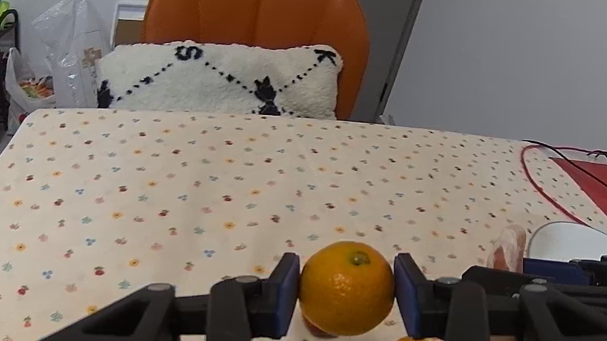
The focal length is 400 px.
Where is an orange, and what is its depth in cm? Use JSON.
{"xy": [346, 282], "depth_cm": 13.3}
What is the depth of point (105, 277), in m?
0.218
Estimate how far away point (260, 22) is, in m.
0.820
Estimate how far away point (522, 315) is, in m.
0.088
